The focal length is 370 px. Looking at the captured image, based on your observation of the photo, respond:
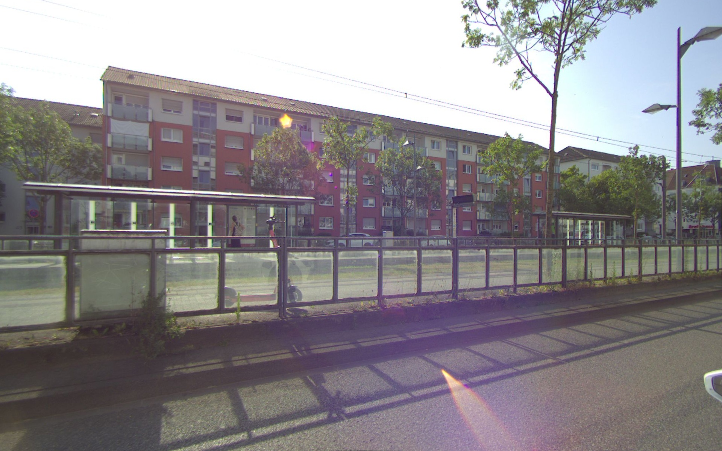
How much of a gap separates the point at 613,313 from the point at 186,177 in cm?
3694

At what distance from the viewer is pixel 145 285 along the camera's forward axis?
387 cm

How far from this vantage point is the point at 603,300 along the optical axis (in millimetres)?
6968

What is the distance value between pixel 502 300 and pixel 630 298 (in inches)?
118

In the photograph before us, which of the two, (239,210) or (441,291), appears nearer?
(441,291)

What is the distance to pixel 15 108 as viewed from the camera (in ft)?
65.1

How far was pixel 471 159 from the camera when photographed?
5389 centimetres

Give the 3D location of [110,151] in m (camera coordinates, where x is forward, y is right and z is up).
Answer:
(33.89, -23.16, 6.79)

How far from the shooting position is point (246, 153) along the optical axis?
3858cm

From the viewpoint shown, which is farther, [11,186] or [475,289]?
[11,186]

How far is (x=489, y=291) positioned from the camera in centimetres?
629

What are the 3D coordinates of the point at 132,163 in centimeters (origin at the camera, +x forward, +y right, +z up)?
(3470, -2162, 585)

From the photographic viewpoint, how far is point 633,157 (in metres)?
29.4

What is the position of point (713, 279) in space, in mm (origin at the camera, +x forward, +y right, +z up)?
(9751, 9213, -1301)

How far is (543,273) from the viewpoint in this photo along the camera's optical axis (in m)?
7.27

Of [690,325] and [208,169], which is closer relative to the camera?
[690,325]

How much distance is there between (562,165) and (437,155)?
34862 mm

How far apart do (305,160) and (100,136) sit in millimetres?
19861

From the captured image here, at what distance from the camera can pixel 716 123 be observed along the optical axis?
45.5 ft

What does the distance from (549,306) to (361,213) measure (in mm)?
39011

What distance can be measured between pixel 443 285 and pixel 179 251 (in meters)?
3.84

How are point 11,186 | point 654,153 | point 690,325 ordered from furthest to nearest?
1. point 11,186
2. point 654,153
3. point 690,325

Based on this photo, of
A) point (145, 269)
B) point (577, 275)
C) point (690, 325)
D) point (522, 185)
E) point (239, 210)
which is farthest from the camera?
point (522, 185)
